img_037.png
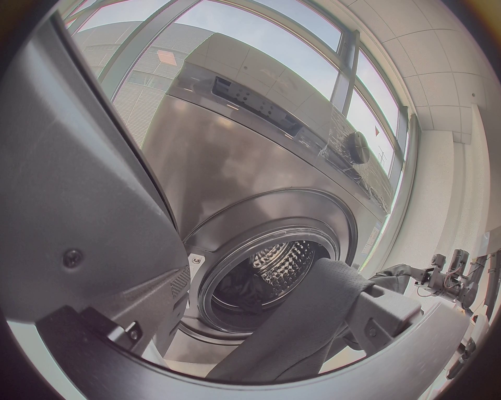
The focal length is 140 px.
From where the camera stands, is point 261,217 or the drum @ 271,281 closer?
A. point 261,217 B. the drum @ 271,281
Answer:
A
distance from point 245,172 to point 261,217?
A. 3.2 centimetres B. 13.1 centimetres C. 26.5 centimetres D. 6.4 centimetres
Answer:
D
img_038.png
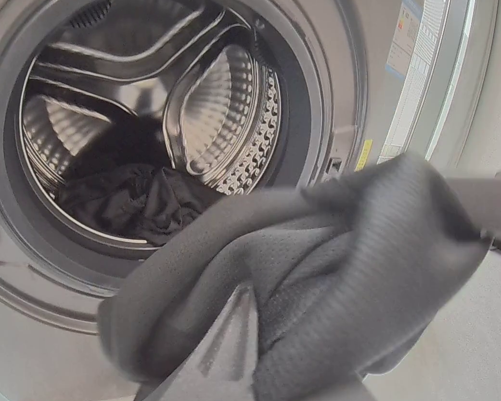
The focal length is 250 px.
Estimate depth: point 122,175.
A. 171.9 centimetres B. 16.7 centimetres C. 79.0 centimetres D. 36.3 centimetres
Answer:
D
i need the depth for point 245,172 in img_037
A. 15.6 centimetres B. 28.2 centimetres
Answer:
A
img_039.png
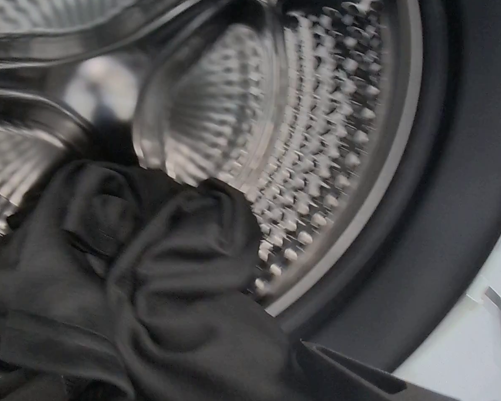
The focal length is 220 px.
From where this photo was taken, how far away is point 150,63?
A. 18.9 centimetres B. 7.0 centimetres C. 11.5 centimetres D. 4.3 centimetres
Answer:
A
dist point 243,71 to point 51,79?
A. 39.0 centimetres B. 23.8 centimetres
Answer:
B
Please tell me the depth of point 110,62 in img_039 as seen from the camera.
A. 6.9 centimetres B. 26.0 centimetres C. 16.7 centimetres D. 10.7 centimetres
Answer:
C
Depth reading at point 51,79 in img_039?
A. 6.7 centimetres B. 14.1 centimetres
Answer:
B
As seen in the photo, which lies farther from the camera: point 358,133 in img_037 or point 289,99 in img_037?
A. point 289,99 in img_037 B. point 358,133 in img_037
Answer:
B
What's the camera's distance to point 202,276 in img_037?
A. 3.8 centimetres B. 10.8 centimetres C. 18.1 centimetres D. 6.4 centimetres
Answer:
C
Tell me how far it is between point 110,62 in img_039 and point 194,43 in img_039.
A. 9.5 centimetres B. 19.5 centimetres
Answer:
A
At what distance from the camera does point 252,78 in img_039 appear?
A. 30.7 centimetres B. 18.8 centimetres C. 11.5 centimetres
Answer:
A
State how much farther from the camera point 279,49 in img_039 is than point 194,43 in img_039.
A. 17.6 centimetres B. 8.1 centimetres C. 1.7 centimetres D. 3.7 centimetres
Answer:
B
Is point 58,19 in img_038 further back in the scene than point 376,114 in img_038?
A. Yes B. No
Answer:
B
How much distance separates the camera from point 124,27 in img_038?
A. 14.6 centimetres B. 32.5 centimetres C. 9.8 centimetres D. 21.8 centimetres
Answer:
B
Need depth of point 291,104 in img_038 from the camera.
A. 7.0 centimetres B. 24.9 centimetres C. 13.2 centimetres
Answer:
B
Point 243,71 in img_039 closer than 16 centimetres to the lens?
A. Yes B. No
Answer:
B
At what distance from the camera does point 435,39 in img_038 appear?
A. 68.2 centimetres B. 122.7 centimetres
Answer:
B
